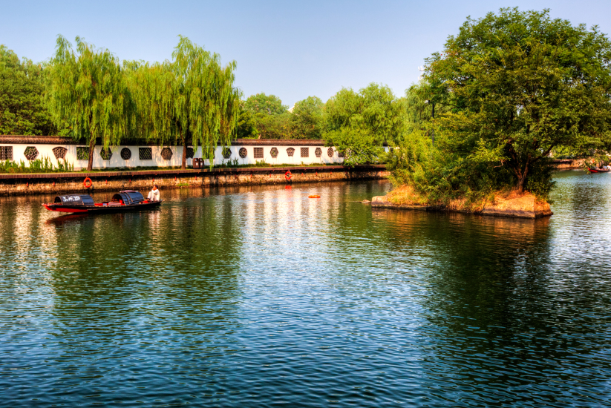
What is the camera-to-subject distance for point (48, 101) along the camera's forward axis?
6092cm

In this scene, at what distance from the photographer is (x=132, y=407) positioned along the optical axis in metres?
9.62

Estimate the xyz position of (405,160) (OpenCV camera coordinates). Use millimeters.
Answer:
(7492, -3255, 41196)

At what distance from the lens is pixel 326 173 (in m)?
75.4

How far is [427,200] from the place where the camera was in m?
39.7

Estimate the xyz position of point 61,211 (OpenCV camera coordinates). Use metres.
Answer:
(-15.82, 0.46, 34.72)

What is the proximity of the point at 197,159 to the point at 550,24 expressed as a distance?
132 feet

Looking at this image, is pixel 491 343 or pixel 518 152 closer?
pixel 491 343

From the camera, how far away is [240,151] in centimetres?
6991

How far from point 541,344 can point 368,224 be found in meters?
19.6

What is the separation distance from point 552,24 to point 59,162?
45.8 metres

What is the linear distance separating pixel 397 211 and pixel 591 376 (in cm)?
2846

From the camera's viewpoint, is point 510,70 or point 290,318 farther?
point 510,70

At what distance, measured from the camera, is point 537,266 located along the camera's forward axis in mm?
21035

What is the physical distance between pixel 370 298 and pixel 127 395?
8.37 meters

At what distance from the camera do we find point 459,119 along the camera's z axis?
34933 mm

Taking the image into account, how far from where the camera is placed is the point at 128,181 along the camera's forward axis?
2202 inches

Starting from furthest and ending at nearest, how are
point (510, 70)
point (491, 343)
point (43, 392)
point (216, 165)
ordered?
point (216, 165)
point (510, 70)
point (491, 343)
point (43, 392)

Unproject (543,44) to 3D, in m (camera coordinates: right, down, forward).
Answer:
(14.21, -9.55, 33.13)

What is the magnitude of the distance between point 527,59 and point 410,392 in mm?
27573

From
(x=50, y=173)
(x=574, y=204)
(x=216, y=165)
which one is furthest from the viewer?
(x=216, y=165)

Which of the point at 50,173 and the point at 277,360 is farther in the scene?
the point at 50,173

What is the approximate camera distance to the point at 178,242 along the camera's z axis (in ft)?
84.2
